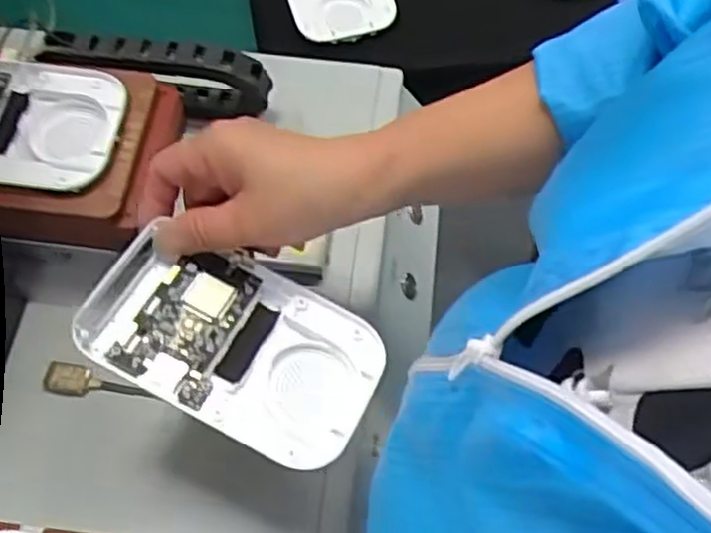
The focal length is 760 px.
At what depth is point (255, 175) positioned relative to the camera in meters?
0.42

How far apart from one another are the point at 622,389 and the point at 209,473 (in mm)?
344

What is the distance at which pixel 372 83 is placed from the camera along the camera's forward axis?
71.9cm

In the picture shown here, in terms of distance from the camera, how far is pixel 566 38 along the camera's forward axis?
0.42m

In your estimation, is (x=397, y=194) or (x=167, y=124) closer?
(x=397, y=194)

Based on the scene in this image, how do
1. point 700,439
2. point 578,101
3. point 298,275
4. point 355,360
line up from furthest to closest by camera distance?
point 298,275, point 355,360, point 578,101, point 700,439

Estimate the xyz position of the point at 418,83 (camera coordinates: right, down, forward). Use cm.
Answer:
(6.6, -19.5, 80.5)

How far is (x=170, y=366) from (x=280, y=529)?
13.8cm

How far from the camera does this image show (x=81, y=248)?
0.55 metres

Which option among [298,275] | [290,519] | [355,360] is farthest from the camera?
[298,275]

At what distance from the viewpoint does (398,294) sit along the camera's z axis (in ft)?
2.04

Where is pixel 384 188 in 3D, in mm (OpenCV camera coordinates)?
(16, -43, 420)

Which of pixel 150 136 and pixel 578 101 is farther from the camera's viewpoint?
pixel 150 136

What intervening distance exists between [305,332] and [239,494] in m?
0.12

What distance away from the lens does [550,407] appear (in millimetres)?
194

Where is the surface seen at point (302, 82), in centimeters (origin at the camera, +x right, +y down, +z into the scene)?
(-5.0, -17.6, 72.6)

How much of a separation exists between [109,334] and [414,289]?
0.898ft

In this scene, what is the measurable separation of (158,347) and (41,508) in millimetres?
167

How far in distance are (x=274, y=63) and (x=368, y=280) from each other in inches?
10.02

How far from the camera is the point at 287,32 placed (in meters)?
0.84

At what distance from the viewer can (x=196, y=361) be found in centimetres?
42.7

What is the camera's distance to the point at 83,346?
1.363 feet

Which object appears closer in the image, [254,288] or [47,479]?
[254,288]
